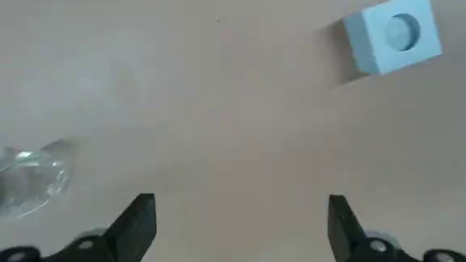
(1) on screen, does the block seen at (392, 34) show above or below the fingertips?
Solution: Above.
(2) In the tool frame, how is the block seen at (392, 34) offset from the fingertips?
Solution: 18.3 cm right, 10.4 cm up, 28.7 cm forward.
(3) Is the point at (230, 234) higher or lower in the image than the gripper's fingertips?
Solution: Lower.
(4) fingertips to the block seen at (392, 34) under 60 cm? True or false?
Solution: True.
